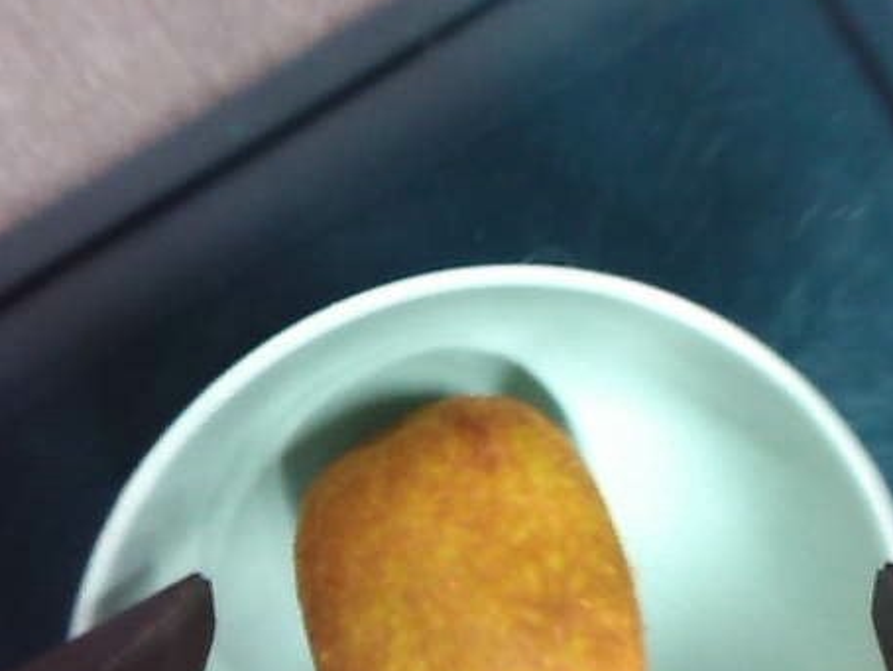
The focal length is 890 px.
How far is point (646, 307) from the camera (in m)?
0.134
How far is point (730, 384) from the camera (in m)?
0.155
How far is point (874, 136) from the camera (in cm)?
19.0
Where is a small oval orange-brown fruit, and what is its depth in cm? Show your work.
Position in the image: (471, 614)
Opposite edges: (314, 658), (630, 574)
Apparent size = sqrt((630 - 314)^2 + (658 - 574)^2) = 327 px
Real size ≈ 5.3 cm
Depth = focal length * real size / apparent size = 890 * 5.3 / 327 = 14.4 cm
